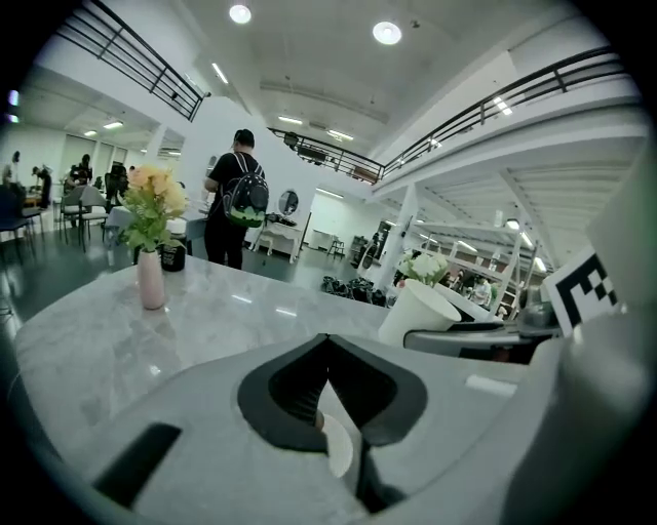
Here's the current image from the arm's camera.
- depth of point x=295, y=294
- 0.54 m
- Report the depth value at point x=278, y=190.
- 3.17 m
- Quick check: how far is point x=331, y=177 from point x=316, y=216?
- 1.39 m
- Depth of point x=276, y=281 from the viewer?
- 0.59 m
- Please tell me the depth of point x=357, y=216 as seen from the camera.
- 5.38 m
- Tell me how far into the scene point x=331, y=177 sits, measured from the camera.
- 4.66 m
